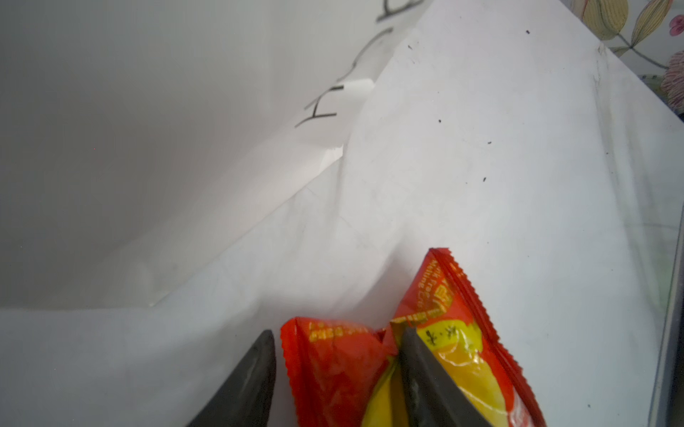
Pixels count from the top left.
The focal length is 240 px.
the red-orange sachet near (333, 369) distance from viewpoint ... 8.1 cm
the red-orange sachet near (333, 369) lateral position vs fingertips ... left 0.2 cm
